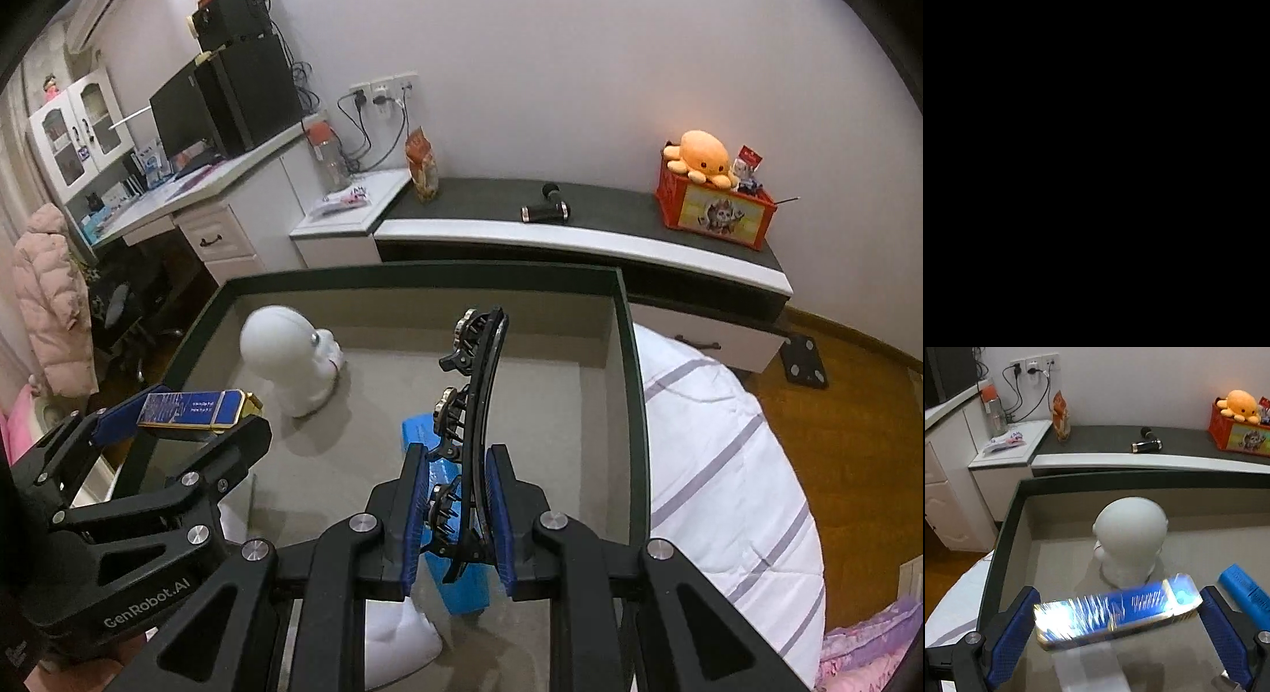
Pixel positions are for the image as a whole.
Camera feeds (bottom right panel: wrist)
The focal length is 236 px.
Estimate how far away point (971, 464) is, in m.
0.854
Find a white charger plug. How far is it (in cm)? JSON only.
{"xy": [1094, 689], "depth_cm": 11.1}
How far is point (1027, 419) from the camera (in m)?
1.073
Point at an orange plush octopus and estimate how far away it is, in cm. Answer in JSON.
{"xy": [1239, 406], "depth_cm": 79.5}
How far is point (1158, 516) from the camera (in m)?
0.153
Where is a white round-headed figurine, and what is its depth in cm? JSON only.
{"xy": [1129, 539], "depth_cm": 15.0}
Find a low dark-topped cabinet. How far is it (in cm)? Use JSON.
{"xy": [1172, 444], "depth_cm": 96.2}
